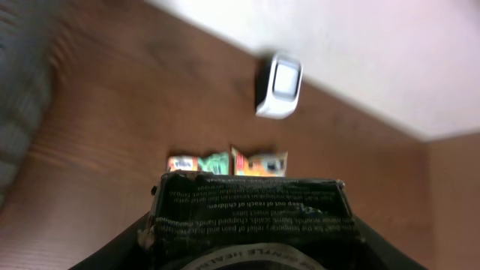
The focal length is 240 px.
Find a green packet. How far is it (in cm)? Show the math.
Position in the image: (212, 164)
Edge pixels: (167, 163), (229, 163)
Span in the image = 229 - 167 = 62 px
Physical span ≈ 12.0 cm
Depth = focal length × physical span / span in the image = 240 × 12.0 / 62 = 46.5 cm
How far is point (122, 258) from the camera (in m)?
0.07
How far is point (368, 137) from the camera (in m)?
0.80
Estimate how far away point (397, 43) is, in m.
0.51
